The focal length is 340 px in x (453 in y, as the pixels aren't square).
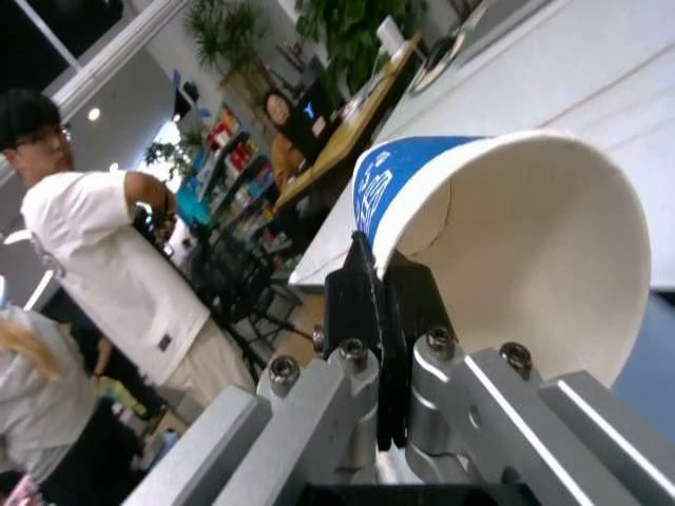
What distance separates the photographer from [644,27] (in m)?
0.386

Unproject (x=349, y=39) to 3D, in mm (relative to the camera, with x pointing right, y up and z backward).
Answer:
(152, 1357, -2796)

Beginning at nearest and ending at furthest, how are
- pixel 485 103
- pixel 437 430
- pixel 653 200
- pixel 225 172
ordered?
pixel 437 430
pixel 653 200
pixel 485 103
pixel 225 172

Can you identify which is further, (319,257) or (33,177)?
(33,177)

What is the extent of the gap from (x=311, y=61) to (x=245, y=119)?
2.908 feet

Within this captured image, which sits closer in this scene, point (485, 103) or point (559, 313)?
point (559, 313)

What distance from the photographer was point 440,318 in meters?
0.100

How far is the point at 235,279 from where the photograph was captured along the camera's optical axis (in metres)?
3.282

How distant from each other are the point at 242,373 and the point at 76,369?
0.681 metres

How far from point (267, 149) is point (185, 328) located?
2.013 metres

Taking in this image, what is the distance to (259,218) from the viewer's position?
3449 mm

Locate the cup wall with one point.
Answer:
(506, 242)

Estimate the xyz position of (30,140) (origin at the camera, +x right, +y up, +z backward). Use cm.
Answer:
(-96.2, 28.4, -108.2)

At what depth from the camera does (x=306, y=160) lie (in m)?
2.284

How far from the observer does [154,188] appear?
3.920 feet

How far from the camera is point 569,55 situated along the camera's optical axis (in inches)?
18.92

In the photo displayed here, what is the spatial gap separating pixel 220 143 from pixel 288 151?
0.832 meters

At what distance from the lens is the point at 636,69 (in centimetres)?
36.2
